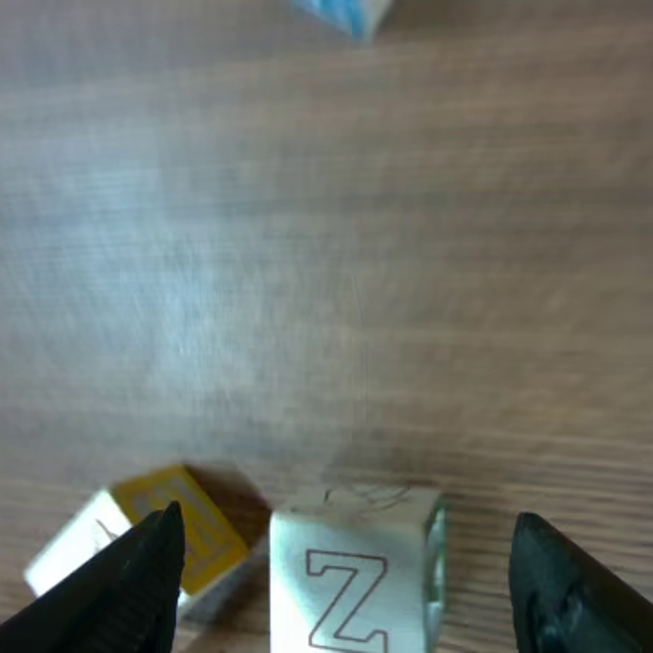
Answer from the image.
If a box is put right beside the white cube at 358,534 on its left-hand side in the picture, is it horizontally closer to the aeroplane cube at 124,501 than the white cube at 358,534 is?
Yes.
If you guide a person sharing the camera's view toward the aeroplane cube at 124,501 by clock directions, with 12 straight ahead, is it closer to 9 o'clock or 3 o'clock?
9 o'clock.
